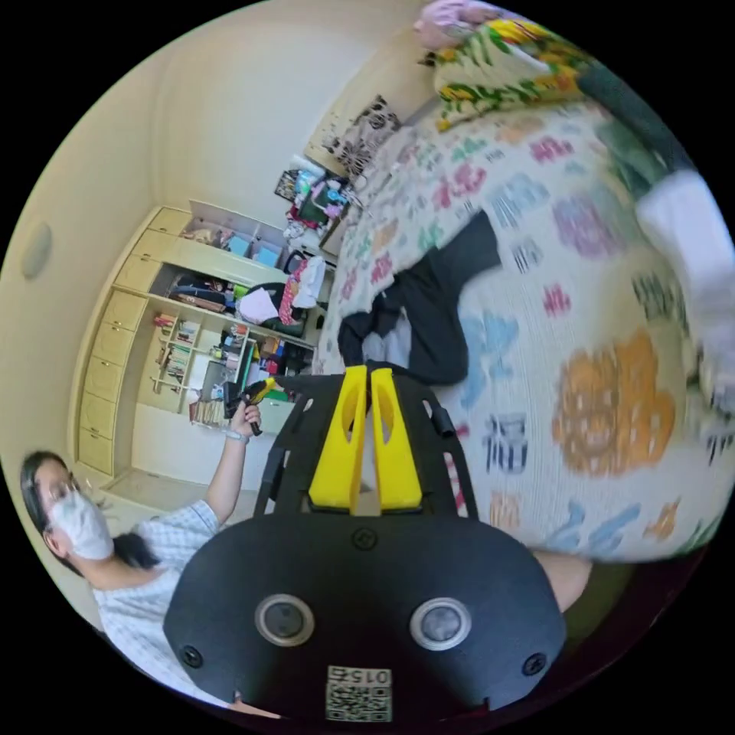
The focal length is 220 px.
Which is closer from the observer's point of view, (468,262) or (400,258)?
(468,262)

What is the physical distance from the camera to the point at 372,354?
0.696 meters

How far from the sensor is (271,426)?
2.512 meters

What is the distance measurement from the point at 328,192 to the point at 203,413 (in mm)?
2645

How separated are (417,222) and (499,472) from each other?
2.541 ft

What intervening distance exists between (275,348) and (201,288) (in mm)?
1323

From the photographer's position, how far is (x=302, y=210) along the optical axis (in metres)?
1.729

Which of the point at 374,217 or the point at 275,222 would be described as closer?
the point at 374,217

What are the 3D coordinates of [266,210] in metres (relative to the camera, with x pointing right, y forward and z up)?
(-1.321, 2.103, 2.087)

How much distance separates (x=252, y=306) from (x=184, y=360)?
145.8cm

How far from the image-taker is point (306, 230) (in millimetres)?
1968

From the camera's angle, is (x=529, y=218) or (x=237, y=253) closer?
(x=529, y=218)

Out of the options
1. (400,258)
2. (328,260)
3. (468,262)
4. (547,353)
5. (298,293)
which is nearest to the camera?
(547,353)

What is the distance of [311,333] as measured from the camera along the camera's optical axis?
9.563ft

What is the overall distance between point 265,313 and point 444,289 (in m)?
1.864

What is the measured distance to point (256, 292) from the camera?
1919mm

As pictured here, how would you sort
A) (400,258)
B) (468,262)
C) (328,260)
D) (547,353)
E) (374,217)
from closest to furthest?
(547,353), (468,262), (400,258), (374,217), (328,260)

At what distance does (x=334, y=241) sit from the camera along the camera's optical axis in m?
1.898

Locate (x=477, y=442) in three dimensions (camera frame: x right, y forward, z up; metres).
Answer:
(0.186, 0.342, -0.117)

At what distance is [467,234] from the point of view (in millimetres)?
426

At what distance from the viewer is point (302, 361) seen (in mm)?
2746

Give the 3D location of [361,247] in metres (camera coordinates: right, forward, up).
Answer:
(-0.049, 1.046, 0.684)

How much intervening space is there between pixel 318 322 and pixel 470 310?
8.793 feet
